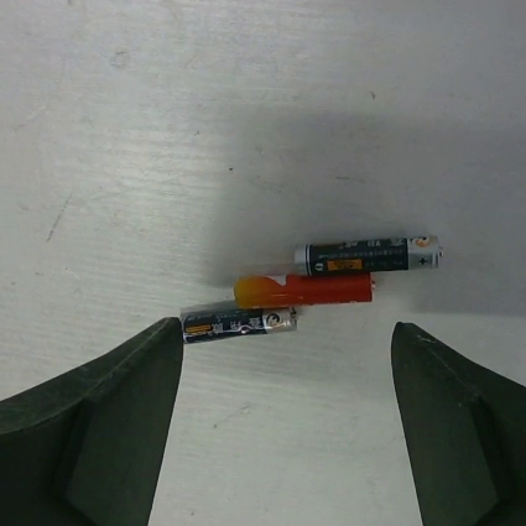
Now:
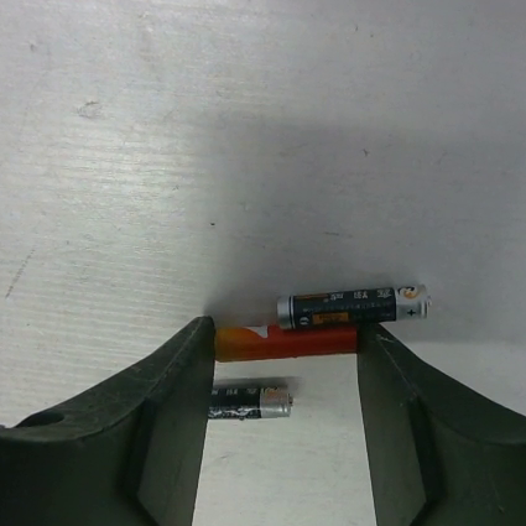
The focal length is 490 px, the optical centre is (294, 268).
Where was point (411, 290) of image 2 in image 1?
[423, 239]
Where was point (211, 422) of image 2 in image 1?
[232, 371]
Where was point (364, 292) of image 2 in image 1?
[377, 241]
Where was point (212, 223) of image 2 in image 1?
[230, 168]
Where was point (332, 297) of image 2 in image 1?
[347, 245]
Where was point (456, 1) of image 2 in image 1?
out of view
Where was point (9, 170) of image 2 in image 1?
[50, 118]
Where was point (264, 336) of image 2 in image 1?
[282, 283]
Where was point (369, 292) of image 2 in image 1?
[382, 241]
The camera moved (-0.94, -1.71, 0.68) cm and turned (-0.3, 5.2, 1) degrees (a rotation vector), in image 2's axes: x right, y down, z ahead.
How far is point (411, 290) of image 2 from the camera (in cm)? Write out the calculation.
Match in image 1: (423, 239)
Lens distortion: small
Corrected for the turn = (423, 239) rotated by (0.3, -5.2, -1) degrees = (376, 235)
Shift in y = 235 − 290 = -55 px
Pixels from centre = 235 − 268 = -33 px
Depth = (focal length × move down − pixels from centre × move ahead) / shift = (490 × (-1.71) − (-33) × 0.68) / (-55) = (-837.9 − (-22.44)) / (-55) = -815.46 / (-55) = 14.8 cm
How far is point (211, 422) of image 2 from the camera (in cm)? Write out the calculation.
Match in image 1: (232, 371)
Lens distortion: small
Corrected for the turn = (232, 371) rotated by (0.3, -5.2, -1) degrees = (188, 371)
Shift in y = 371 − 422 = -51 px
Pixels from centre = 371 − 268 = 103 px
Depth = (focal length × move down − pixels from centre × move ahead) / shift = (490 × (-1.71) − 103 × 0.68) / (-51) = (-837.9 − 70.04) / (-51) = -907.94 / (-51) = 17.8 cm
